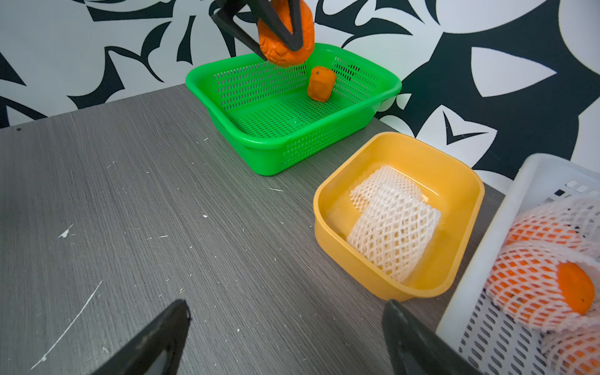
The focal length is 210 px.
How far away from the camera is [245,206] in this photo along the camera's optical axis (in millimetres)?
324

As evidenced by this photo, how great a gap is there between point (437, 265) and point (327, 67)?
0.48 m

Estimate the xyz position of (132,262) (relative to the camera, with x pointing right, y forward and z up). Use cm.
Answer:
(-19.4, 26.1, -8.5)

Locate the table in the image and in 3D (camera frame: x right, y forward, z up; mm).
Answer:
(162, 194), at (-199, 330, -8)

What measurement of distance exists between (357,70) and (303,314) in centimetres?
48.3

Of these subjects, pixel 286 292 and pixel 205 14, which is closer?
pixel 286 292

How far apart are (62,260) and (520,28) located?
2.327 ft

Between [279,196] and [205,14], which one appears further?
[205,14]

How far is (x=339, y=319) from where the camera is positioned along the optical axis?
0.762ft

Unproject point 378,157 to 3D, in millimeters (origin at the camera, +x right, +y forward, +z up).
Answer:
(161, 376, 53)

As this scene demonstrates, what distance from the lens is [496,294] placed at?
0.760ft

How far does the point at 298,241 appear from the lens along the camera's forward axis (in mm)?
290

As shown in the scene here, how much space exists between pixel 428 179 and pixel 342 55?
33.9 cm

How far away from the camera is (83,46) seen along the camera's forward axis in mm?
463

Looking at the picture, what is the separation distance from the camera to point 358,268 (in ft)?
0.74

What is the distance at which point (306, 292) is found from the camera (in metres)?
0.25

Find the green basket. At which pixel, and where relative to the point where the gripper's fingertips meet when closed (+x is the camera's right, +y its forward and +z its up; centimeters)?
[292,152], offset (0.5, 23.6, 10.4)

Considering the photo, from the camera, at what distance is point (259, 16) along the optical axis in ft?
0.70

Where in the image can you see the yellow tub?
[328, 237]

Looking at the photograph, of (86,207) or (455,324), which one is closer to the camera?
(455,324)
